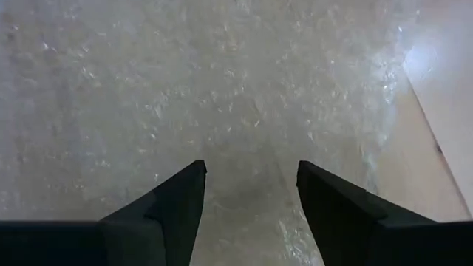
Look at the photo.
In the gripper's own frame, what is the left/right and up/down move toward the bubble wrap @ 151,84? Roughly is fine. The move is 2 inches left and 1 inch up.
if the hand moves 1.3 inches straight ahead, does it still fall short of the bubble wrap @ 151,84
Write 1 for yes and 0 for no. 0
